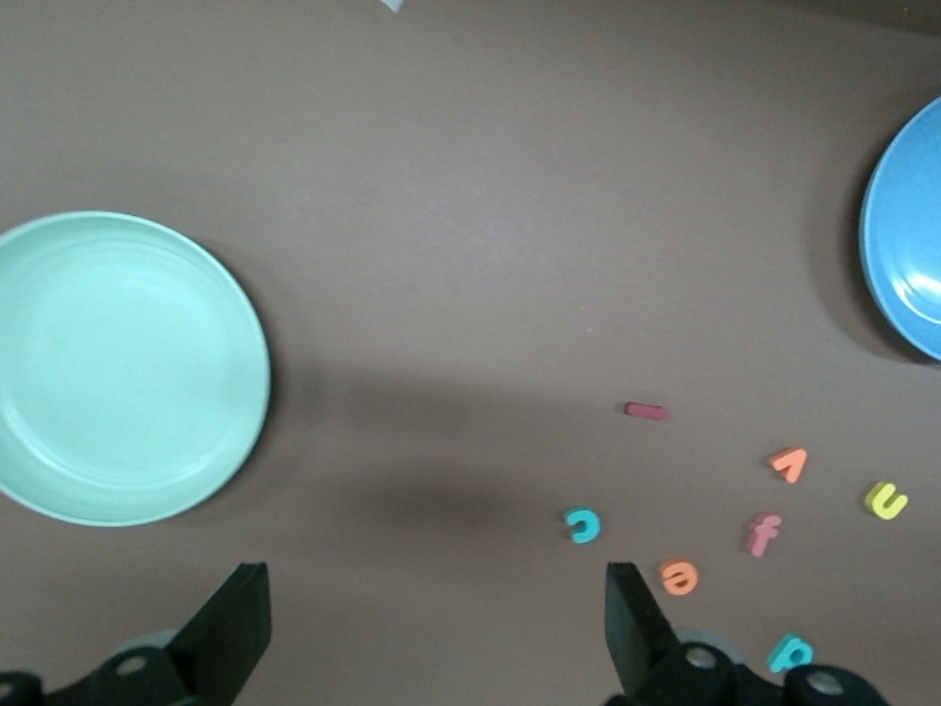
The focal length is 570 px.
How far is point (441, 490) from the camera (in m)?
0.403
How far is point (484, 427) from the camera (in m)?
0.401
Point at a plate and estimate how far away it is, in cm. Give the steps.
Position in the image: (136, 371)
Endpoints: (135, 218), (135, 524)
Span in the image = 524 − 218 = 306 px
Physical span ≈ 19.4 cm
Depth = focal length × physical span / span in the image = 570 × 19.4 / 306 = 36.1 cm
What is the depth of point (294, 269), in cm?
38.1
